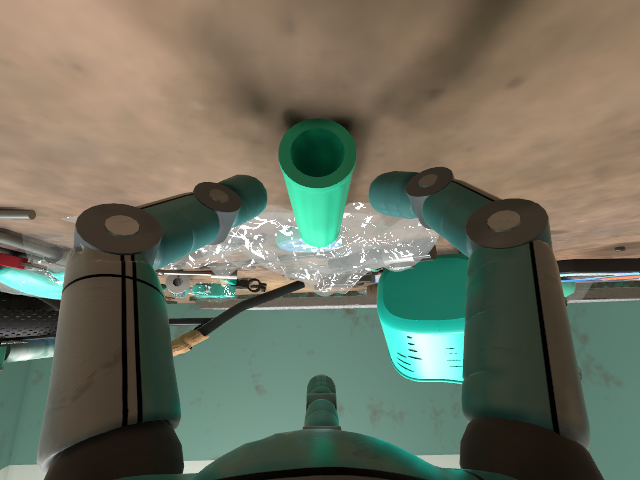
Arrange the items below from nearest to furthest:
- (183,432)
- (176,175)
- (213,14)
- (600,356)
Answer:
1. (213,14)
2. (176,175)
3. (600,356)
4. (183,432)

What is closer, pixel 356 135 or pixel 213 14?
pixel 213 14

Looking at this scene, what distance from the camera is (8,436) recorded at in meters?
1.684

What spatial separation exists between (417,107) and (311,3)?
0.062m

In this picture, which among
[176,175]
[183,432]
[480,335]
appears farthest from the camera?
[183,432]

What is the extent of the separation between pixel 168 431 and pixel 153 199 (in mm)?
202

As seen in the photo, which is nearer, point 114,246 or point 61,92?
point 114,246

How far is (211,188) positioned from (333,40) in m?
0.062

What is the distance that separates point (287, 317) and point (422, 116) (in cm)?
187.4

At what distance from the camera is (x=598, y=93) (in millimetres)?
118

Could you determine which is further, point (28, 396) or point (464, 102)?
point (28, 396)

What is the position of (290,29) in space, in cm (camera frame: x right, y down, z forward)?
(-0.9, -6.4, 8.9)

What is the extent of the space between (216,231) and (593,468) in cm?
9.7

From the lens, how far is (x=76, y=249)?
0.219 ft

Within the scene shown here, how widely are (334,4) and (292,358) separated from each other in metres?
1.943

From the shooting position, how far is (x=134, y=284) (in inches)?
2.41

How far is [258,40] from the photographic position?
0.303 feet

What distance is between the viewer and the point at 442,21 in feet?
0.287

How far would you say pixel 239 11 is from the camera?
83 mm

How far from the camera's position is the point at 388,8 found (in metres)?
0.083

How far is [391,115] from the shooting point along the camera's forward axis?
0.129 m

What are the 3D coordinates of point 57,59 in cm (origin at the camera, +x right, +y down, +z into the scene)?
(-8.8, -6.0, 9.8)

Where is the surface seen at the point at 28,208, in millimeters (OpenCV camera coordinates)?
(-228, -25, 229)
